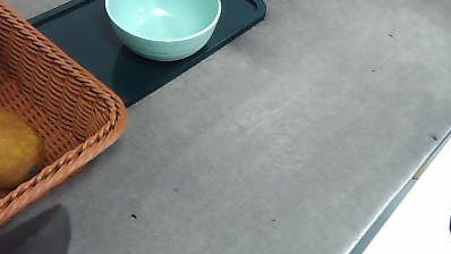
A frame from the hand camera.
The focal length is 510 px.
When the orange-brown fruit at pixel (0, 146) is moved to the basket at pixel (62, 75), is the motion up or down in the image?
Answer:
up
gripper left or right of the orange-brown fruit at pixel (0, 146)?
Answer:
right
Would translating the basket at pixel (62, 75) in the image's +x direction increase its horizontal distance from the gripper?
Answer:
Nope.
